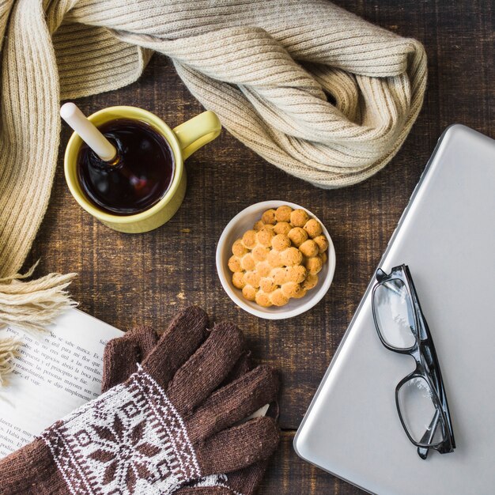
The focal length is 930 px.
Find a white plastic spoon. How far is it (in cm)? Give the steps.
Location: (88, 132)
Edge pixels: (62, 105), (114, 160)
Apparent size = sqrt((114 - 62)**2 + (160 - 105)**2) = 76 px
Actual size ~ 4.9 cm
Distance from the camera = focal length * actual size / apparent size = 930 * 4.9 / 76 = 60.0 cm
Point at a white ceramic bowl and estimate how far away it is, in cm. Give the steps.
Location: (236, 292)
Edge pixels: (226, 226), (313, 305)
Apparent size = sqrt((313 - 226)**2 + (305 - 226)**2) = 118 px
Actual size ~ 8.9 cm
Distance from the camera = focal length * actual size / apparent size = 930 * 8.9 / 118 = 70.1 cm
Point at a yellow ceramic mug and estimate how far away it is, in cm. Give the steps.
Location: (179, 149)
Edge pixels: (83, 206), (217, 118)
Apparent size = sqrt((217 - 83)**2 + (206 - 118)**2) = 160 px
Actual size ~ 11.3 cm
Distance from the camera = focal length * actual size / apparent size = 930 * 11.3 / 160 = 65.7 cm
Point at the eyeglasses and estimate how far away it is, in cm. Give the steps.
Location: (421, 347)
Edge pixels: (392, 268), (441, 453)
Apparent size = sqrt((441 - 392)**2 + (453 - 268)**2) = 191 px
Actual size ~ 13.6 cm
Distance from the camera = focal length * actual size / apparent size = 930 * 13.6 / 191 = 66.2 cm
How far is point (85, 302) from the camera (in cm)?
72.5
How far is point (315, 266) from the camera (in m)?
0.682
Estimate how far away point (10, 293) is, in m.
0.710
